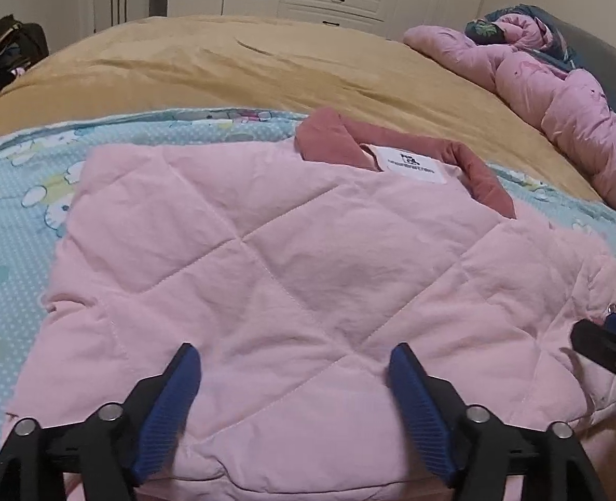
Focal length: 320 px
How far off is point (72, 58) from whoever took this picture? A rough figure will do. Close to 522 millimeters.
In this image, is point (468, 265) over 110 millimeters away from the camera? yes
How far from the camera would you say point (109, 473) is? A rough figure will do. The camera is 44 millimeters from point (109, 473).
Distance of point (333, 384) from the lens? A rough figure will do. Maybe 101 millimeters.
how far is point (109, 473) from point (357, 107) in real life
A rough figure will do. roughly 488 millimeters
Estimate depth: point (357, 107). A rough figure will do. It's roughly 441 millimeters from the lens.
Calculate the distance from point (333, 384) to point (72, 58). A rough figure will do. roughly 896 millimeters
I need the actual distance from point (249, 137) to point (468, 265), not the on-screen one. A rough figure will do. It comes to 246 millimeters.
